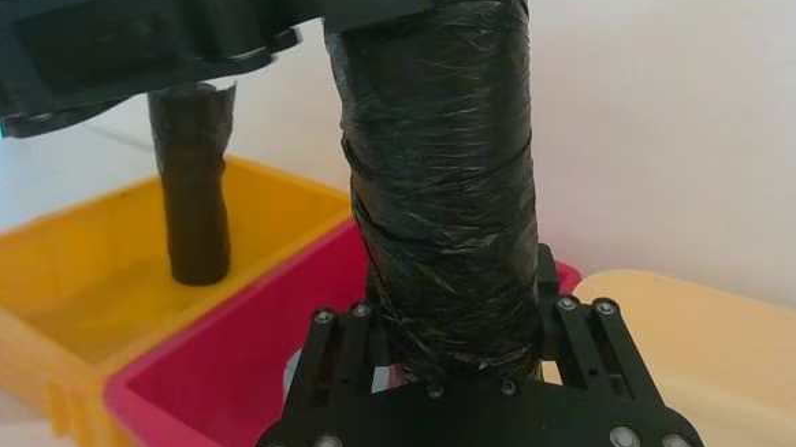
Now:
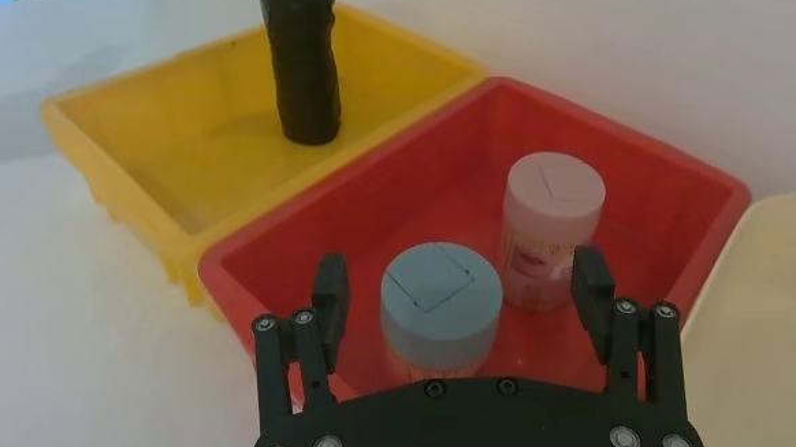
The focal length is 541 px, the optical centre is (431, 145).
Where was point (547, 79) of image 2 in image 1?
hidden
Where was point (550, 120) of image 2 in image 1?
hidden
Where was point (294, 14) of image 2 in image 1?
[188, 162]
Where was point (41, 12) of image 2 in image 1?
out of view
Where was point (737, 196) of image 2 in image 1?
[570, 275]
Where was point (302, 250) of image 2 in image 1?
[203, 372]
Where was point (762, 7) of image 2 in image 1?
[562, 131]
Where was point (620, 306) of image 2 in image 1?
on the gripper
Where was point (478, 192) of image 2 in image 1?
hidden
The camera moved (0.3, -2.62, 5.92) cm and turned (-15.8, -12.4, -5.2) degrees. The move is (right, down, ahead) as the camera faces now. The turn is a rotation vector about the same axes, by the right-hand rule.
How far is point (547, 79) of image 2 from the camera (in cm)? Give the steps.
Same point in image 1: hidden, so can't triangulate
Depth by eye: about 40.8 cm
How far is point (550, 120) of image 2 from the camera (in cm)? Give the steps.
Same point in image 1: hidden, so can't triangulate
Depth by eye: about 35.3 cm
